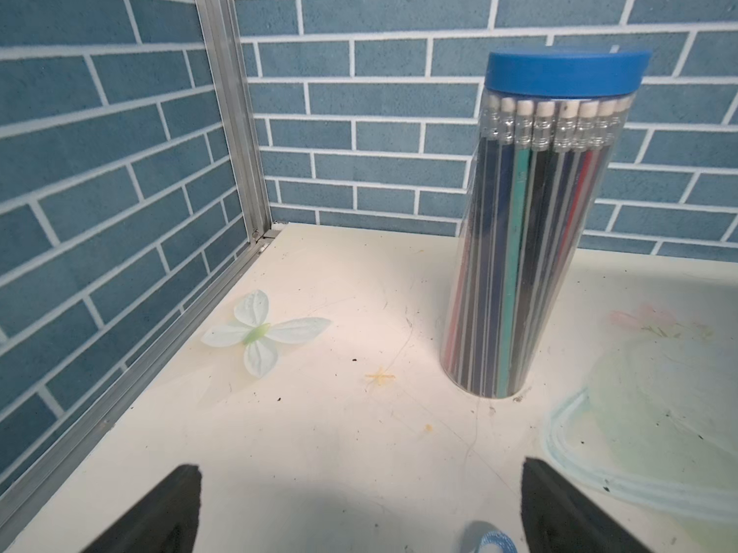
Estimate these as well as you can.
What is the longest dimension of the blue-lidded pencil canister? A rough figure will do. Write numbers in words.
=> Eight inches.
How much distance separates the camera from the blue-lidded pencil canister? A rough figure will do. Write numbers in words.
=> Six inches.
